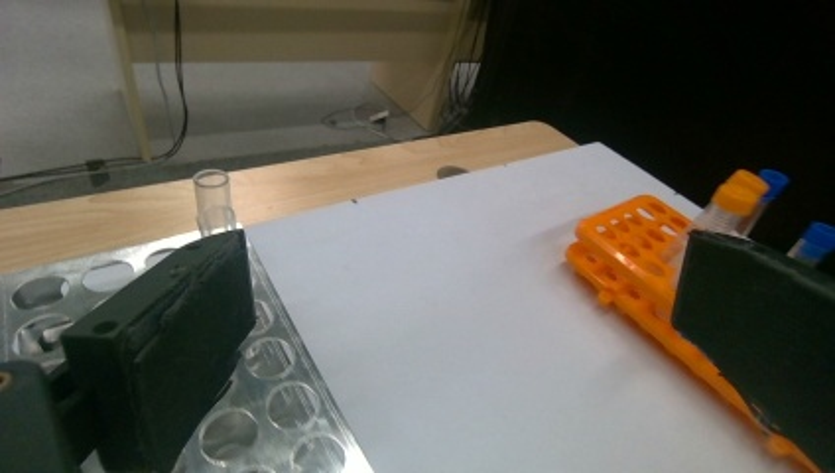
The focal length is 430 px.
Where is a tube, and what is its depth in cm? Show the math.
Pixel: (211, 203)
Edge pixels: (197, 204), (228, 198)
Size in the image = √((228 - 197)² + (204 - 198)²) = 32 px
True size ≈ 1.4 cm
Distance = focal length × true size / size in the image = 430 × 1.4 / 32 = 18.8 cm
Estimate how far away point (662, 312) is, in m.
0.317
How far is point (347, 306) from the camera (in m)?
0.296
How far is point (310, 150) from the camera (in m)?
1.680
